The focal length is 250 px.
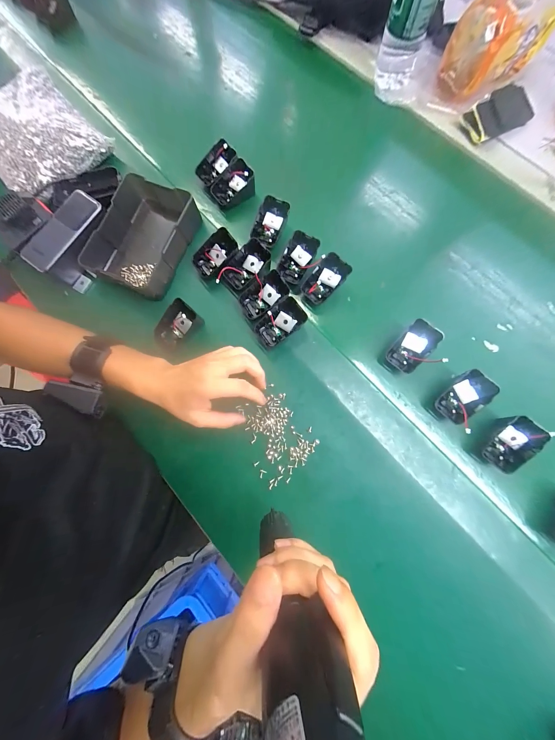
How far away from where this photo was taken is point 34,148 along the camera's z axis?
0.38 metres

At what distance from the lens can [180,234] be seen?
0.37m

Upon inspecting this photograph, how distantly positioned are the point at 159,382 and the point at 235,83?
2.447 feet

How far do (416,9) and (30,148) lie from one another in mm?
616

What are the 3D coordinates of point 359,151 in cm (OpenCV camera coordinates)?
(18.4, -49.0, 56.3)

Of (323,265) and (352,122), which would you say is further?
(352,122)

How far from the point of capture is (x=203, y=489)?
34.0 centimetres

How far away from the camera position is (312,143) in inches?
24.46

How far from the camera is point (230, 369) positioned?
29.4 centimetres

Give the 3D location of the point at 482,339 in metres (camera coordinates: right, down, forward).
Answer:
(0.296, -0.044, 0.363)

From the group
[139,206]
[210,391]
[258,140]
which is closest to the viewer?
[210,391]

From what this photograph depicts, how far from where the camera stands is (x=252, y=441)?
0.34 meters

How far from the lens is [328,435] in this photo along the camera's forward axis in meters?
0.34

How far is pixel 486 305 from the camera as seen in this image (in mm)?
373

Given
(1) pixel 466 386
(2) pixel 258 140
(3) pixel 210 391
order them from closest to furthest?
(3) pixel 210 391, (1) pixel 466 386, (2) pixel 258 140

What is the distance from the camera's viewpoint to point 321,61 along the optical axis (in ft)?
1.60

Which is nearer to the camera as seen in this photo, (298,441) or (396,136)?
(298,441)

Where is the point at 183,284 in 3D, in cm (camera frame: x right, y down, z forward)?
(-14.9, -13.6, 39.9)

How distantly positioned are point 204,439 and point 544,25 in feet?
2.63

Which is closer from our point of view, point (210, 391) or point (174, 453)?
point (210, 391)

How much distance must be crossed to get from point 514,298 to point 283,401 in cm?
37.6

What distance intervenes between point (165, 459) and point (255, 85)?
2.705ft

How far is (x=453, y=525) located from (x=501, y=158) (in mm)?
585
